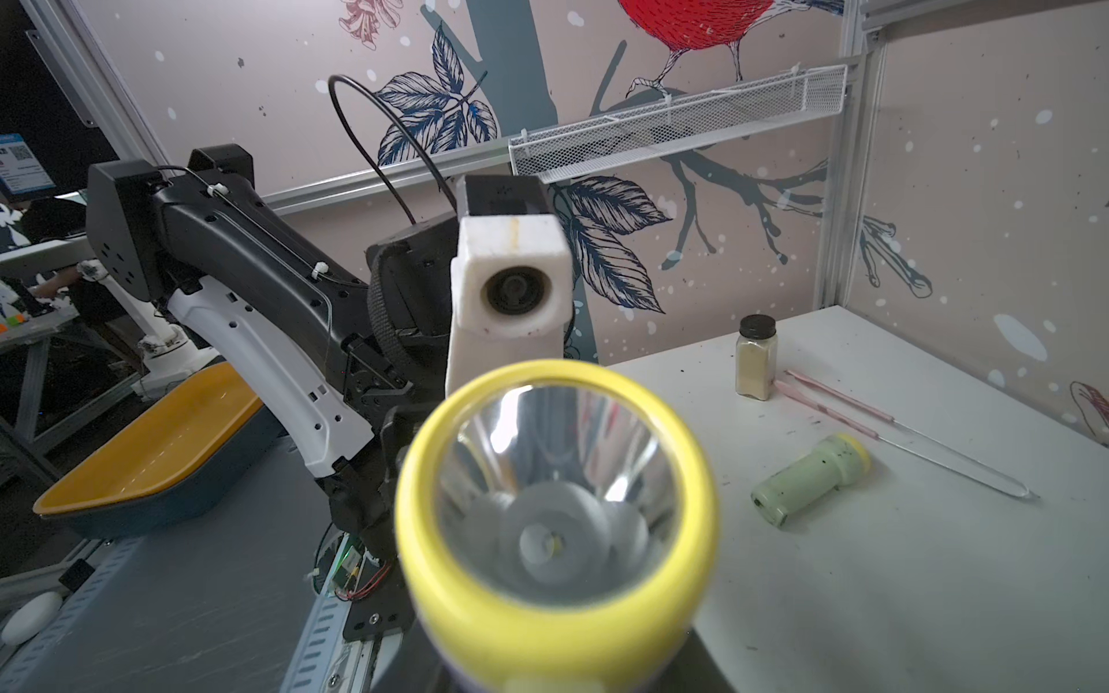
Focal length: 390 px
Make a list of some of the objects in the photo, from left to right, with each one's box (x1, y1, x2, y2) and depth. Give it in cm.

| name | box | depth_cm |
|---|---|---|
| yellow plastic tray | [34, 363, 262, 516] | 74.8 |
| white mesh tray | [509, 65, 847, 182] | 55.2 |
| glass spice jar | [735, 314, 778, 401] | 51.0 |

